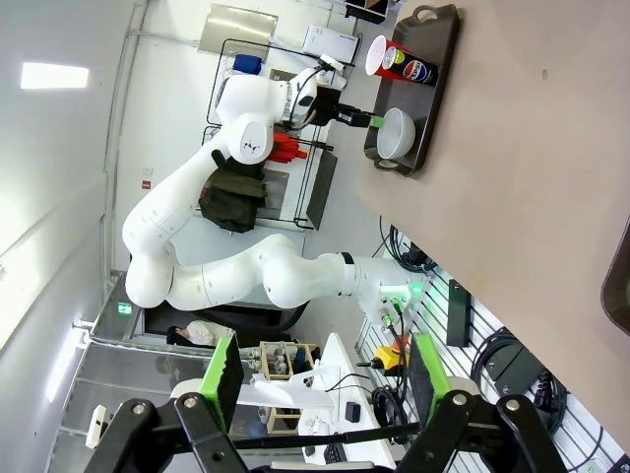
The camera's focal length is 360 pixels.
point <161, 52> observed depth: 3.32 metres
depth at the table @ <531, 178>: 0.43 metres
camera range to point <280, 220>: 4.42 metres
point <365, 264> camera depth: 0.92 metres
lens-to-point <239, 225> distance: 4.24 metres
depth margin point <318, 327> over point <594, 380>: 3.49 metres
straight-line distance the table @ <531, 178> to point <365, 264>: 0.54 metres
